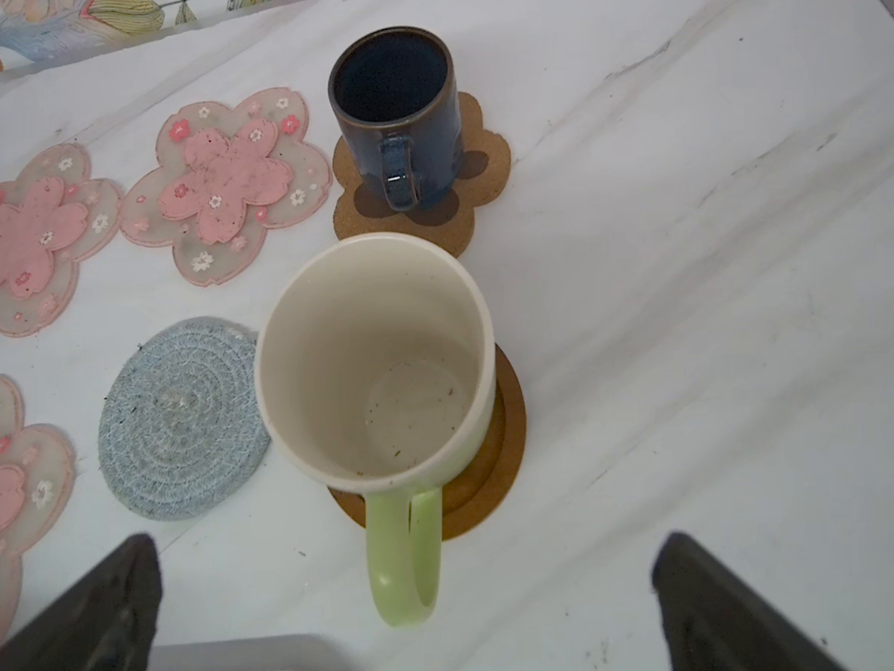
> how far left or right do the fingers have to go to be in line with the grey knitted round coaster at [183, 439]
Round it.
5 inches left
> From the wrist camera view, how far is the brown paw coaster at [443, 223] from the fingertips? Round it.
~9 inches
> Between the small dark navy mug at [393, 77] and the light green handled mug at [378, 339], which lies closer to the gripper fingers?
The light green handled mug
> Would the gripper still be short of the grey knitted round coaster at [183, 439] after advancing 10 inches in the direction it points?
No
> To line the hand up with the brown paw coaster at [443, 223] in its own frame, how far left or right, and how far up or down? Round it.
1 inch right, then 1 inch down
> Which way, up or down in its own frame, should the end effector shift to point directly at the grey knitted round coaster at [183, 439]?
Down
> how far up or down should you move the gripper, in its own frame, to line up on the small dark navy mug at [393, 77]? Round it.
2 inches up
